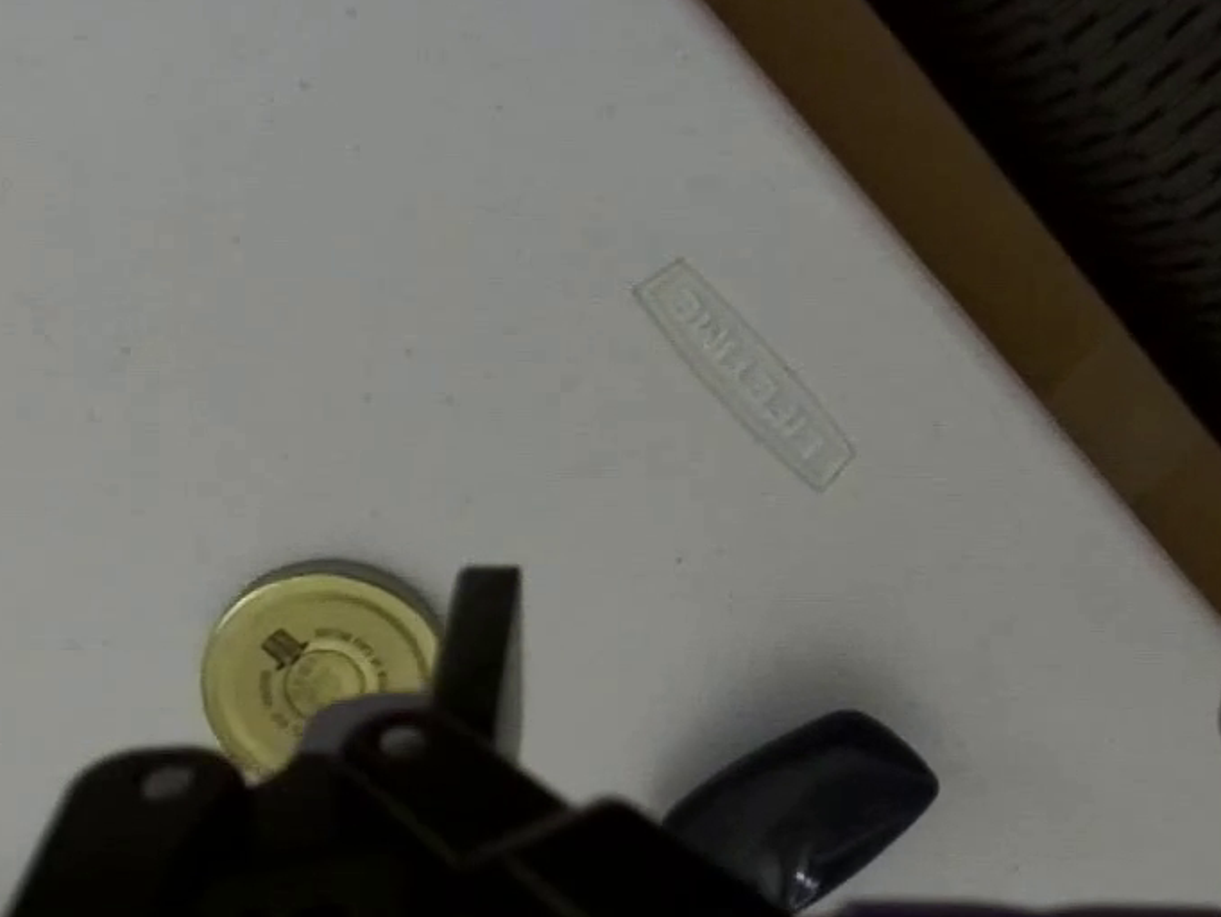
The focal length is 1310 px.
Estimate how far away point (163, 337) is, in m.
0.34
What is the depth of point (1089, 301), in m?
0.41
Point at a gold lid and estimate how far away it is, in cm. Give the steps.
Pixel: (324, 636)
Edge pixels: (205, 708), (414, 594)
Size in pixels = sqrt((414 - 205)**2 + (708 - 594)**2) = 238 px
Actual size ~ 6.6 cm
Distance from the camera = focal length * actual size / size in pixels = 1310 * 6.6 / 238 = 36.3 cm
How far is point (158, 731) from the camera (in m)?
0.37
